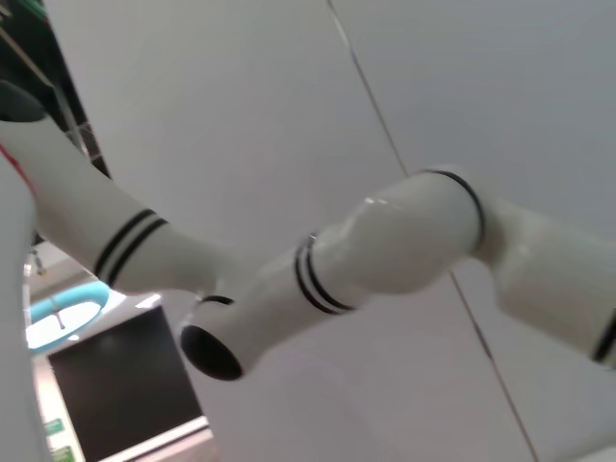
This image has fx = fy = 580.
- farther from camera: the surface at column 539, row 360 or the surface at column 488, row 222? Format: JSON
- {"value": "surface at column 539, row 360"}
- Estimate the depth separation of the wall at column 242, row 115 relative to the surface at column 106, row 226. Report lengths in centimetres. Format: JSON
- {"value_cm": 31.5}
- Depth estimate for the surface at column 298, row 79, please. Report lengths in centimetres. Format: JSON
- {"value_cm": 79.4}
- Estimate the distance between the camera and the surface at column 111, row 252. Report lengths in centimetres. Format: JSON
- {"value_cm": 48.7}
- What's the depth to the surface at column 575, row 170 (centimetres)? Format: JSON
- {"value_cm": 75.5}
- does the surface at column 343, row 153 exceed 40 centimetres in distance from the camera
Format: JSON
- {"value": true}
